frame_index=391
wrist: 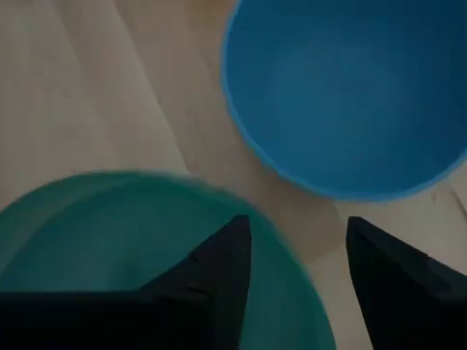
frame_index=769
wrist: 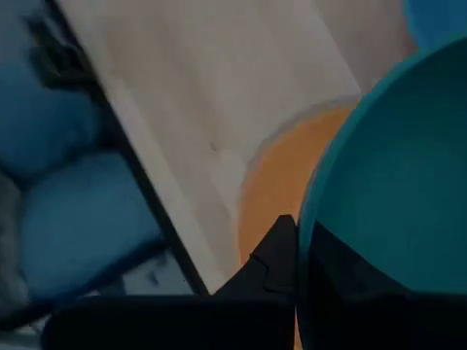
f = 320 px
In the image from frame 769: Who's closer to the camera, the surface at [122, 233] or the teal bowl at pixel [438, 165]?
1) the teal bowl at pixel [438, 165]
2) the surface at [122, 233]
1) the teal bowl at pixel [438, 165]
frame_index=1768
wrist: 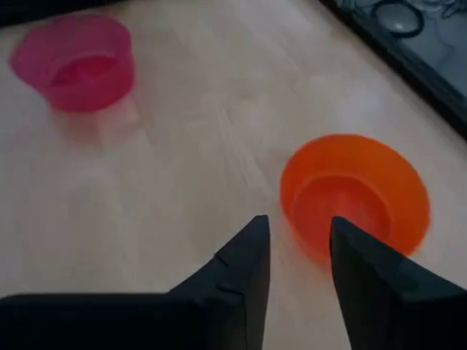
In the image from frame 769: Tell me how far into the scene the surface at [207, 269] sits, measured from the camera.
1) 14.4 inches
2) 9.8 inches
1) 14.4 inches
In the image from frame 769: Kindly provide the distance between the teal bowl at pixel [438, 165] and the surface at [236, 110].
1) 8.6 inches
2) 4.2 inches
1) 8.6 inches
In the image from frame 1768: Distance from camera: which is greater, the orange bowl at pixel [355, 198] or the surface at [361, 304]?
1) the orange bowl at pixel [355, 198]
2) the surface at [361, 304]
1) the orange bowl at pixel [355, 198]
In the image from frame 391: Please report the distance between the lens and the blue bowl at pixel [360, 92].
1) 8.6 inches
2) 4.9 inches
1) 8.6 inches
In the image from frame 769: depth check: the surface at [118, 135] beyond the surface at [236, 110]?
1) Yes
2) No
1) Yes
